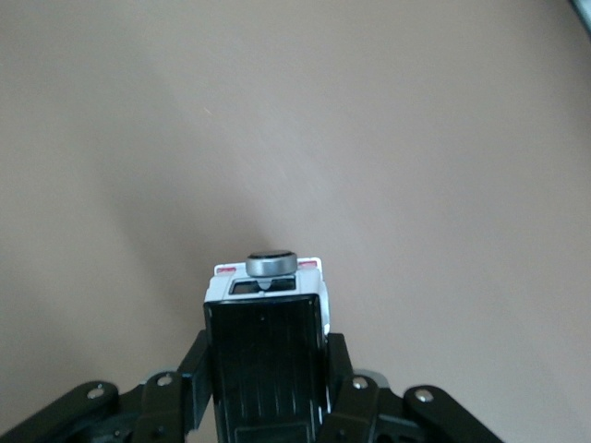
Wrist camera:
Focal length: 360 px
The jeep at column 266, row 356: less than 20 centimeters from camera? Yes.
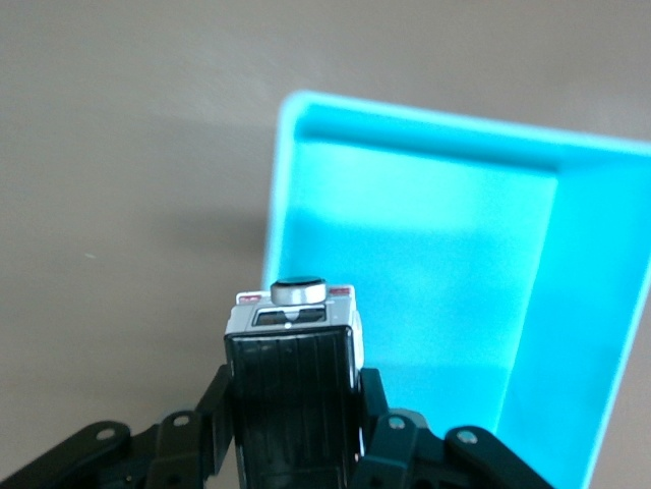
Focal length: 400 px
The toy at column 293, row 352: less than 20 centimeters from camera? Yes.
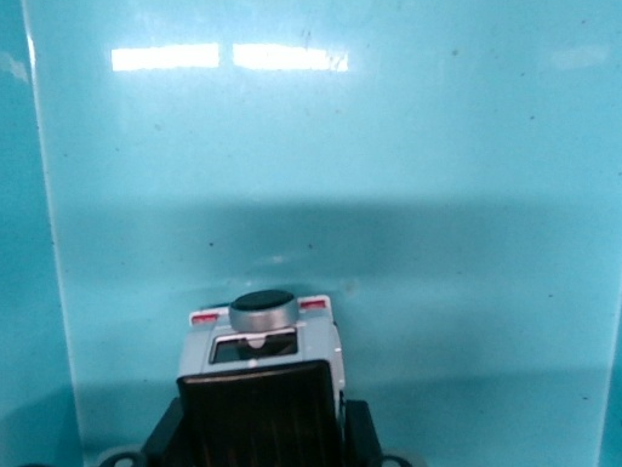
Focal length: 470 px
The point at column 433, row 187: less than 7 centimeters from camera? No.
